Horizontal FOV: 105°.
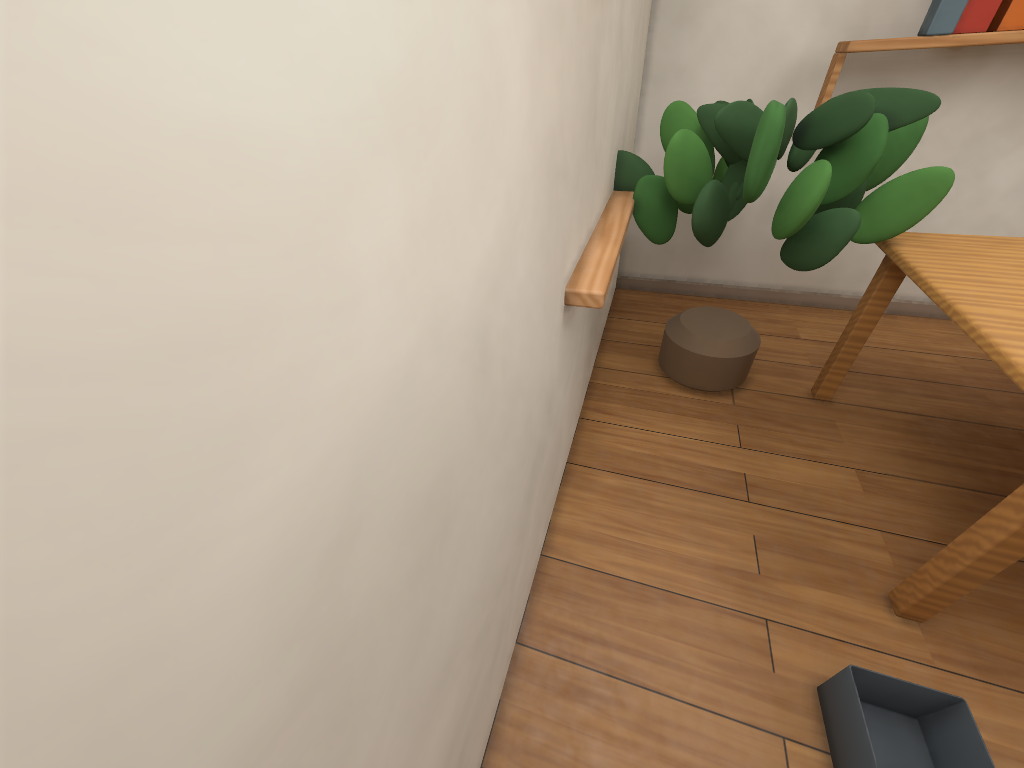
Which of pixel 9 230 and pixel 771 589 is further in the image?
pixel 771 589

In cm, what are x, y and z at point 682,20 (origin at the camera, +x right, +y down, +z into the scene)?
(85.2, -181.6, 198.5)

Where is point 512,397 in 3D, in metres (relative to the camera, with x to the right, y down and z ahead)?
(0.001, 0.024, 0.698)

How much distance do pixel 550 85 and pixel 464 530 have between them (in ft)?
2.249

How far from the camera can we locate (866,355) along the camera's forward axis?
7.025 feet

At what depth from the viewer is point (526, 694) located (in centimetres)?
106.8

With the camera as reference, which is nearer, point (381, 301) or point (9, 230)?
point (9, 230)

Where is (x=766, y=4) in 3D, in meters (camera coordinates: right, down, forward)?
(1.195, -1.782, 1.866)

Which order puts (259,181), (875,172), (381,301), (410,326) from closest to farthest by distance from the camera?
(259,181)
(381,301)
(410,326)
(875,172)

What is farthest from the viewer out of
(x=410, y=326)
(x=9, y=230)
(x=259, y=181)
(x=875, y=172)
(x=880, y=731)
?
(x=875, y=172)

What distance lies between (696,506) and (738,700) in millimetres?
587

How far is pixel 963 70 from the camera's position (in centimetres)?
180.2

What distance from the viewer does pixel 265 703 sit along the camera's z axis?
25.3 centimetres

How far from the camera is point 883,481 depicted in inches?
60.12

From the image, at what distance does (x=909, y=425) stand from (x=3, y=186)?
2505 millimetres

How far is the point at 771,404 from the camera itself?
6.183 ft

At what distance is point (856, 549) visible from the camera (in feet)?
4.358

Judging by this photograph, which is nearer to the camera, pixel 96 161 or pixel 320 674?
pixel 96 161

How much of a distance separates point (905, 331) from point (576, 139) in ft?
8.493

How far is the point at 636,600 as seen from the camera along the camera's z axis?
4.062 ft

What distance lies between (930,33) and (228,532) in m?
2.733

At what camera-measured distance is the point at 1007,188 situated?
6.524 feet

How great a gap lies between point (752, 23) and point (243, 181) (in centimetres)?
271.2
